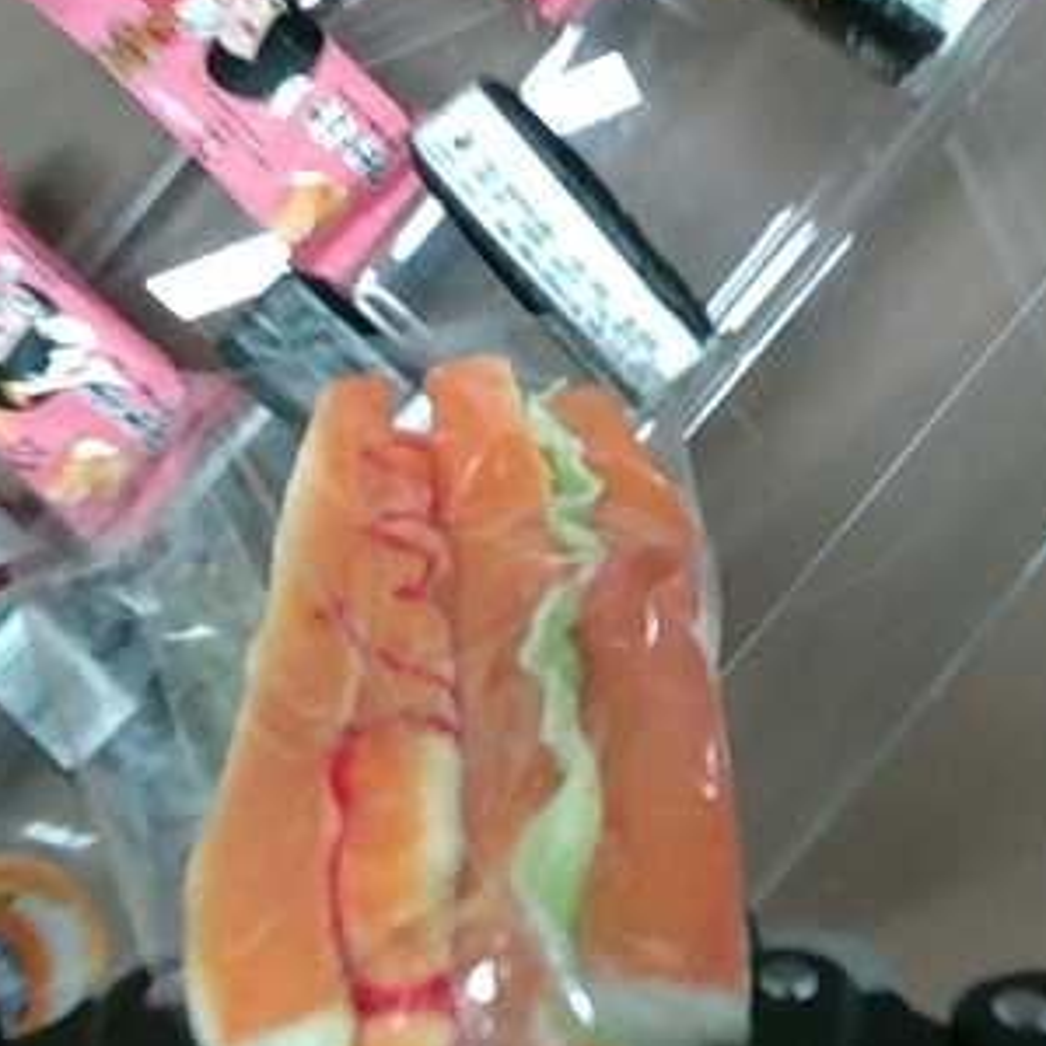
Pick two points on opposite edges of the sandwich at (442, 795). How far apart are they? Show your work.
Actual span ≈ 4.5 cm
Edges: (218, 795), (732, 795)
Span in pixels = 732 − 218 = 514 px
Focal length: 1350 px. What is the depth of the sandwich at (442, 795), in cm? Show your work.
Depth = focal length × actual span ÷ span in pixels = 1350 × 4.5 ÷ 514 = 11.8 cm
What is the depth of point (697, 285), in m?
0.419
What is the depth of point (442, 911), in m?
0.105
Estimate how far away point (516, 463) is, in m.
0.164
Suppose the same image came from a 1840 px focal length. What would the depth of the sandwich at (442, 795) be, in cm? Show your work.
Depth = focal length × actual span ÷ span in pixels = 1840 × 4.5 ÷ 514 = 16.1 cm
